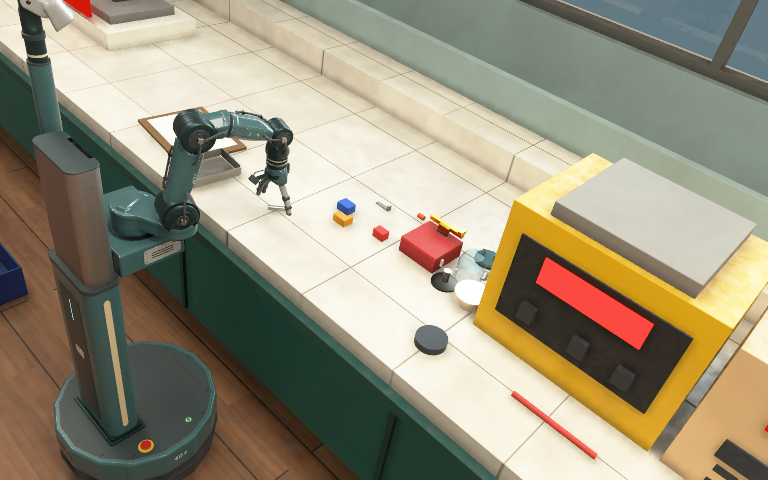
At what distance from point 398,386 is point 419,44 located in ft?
5.456

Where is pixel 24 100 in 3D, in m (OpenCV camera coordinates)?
(-1.821, -0.707, 3.237)

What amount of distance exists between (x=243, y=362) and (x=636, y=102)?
204.5 centimetres

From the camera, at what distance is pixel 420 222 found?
7.035 feet

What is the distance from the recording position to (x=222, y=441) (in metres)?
2.400

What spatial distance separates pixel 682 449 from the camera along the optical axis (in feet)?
4.824

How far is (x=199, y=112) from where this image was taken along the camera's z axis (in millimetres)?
1602

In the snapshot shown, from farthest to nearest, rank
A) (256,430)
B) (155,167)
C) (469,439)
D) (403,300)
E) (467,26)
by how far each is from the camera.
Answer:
(467,26), (256,430), (155,167), (403,300), (469,439)

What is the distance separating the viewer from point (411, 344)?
1.703 metres

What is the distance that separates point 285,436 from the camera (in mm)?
2458

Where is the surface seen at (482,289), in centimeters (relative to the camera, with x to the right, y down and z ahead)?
(28.7, 14.4, 186.4)

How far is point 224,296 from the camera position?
8.148 ft

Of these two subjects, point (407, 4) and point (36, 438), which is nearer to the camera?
point (36, 438)

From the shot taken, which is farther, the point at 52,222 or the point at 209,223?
the point at 209,223

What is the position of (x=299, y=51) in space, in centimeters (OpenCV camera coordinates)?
(-39.4, -87.8, 297.9)

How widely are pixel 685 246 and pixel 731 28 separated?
1.577 meters

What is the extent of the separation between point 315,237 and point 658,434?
1.095 m

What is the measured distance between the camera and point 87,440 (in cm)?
205.8

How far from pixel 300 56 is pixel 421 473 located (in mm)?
1940

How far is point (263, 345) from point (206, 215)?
629 millimetres

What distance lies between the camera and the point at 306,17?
3142 mm

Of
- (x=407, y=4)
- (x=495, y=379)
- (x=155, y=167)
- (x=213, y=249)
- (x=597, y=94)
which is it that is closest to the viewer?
(x=495, y=379)

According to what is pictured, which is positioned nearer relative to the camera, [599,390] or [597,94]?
[599,390]
